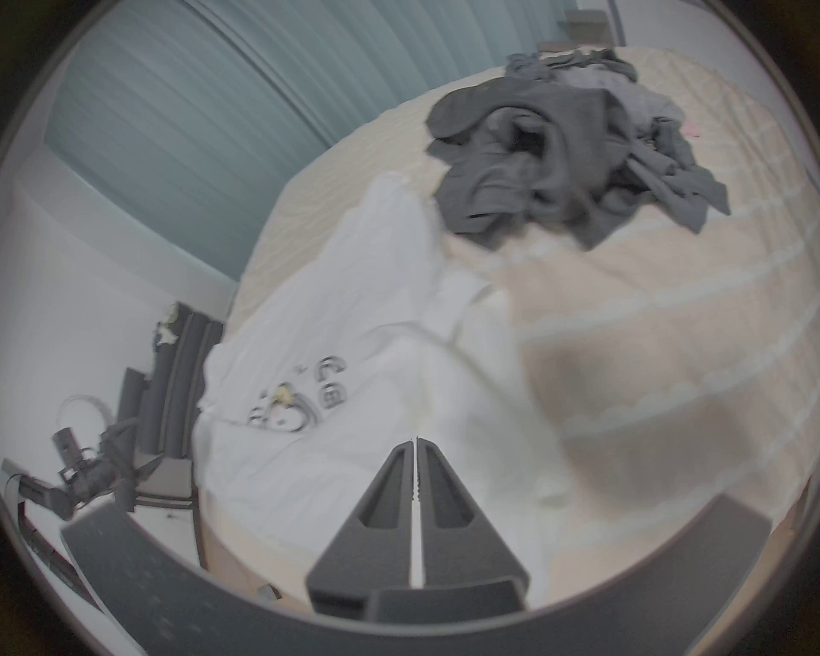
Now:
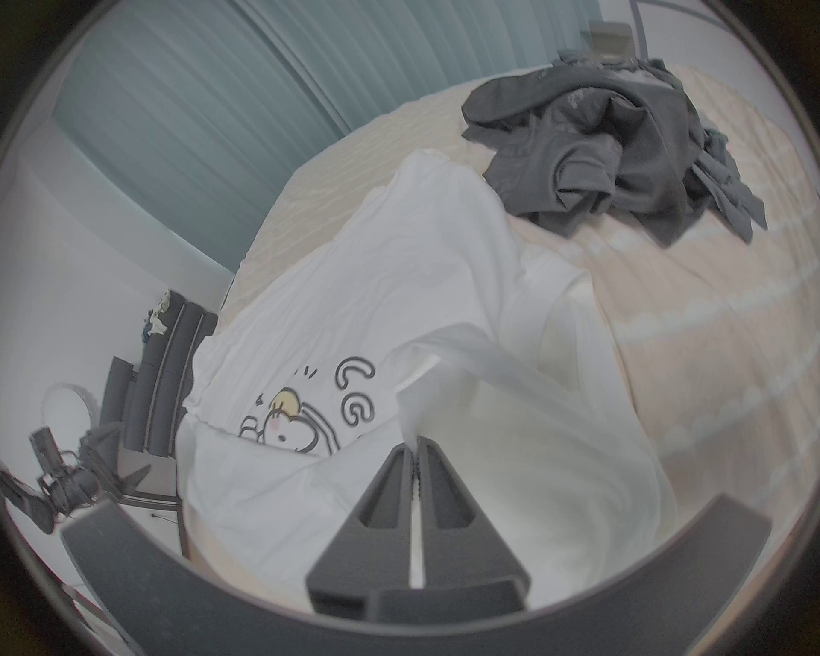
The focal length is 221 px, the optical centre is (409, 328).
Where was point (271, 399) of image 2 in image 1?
[273, 393]
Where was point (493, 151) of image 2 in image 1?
[447, 168]
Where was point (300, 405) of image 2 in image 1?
[293, 395]
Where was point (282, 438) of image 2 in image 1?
[280, 423]
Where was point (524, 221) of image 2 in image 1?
[459, 237]
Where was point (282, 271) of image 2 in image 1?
[278, 285]
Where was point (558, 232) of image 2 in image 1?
[486, 246]
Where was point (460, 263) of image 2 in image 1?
[403, 280]
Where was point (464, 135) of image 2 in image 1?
[427, 150]
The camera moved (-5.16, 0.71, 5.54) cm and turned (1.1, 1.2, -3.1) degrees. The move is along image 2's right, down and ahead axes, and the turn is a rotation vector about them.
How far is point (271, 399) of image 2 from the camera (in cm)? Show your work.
Match in image 1: (273, 393)
Lens distortion: too large to triangulate
Depth by eye ≈ 22.1 cm
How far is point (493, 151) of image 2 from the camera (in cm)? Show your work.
Match in image 1: (447, 168)
Lens distortion: too large to triangulate
Depth by eye ≈ 25.3 cm
